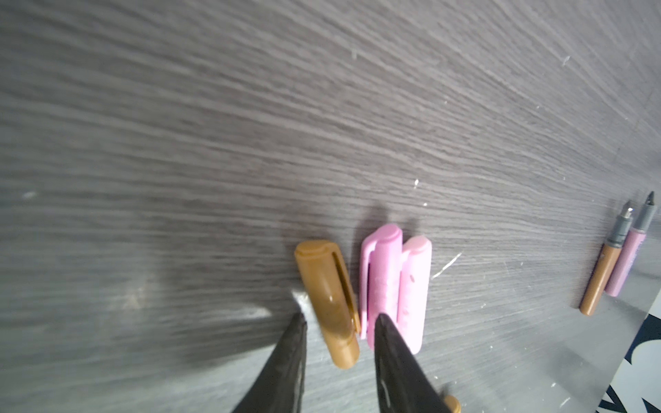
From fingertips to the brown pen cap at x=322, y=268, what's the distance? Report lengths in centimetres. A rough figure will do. 3 cm.
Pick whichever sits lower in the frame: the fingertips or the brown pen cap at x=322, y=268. The fingertips.
